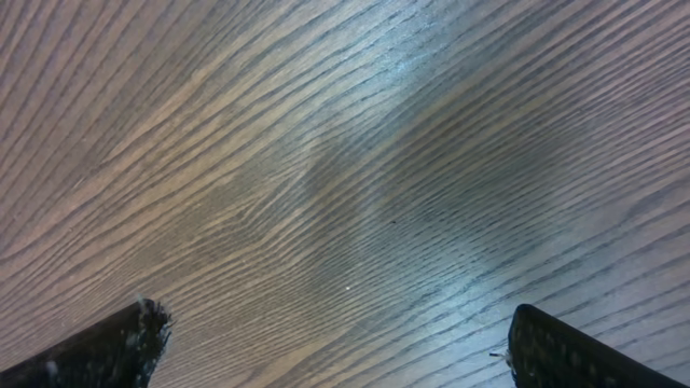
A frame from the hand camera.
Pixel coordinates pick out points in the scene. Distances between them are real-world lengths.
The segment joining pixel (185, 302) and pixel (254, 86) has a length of 14.9 centimeters.
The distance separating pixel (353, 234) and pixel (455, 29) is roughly 11.0 centimeters.
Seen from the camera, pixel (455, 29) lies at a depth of 15.1 centimeters.
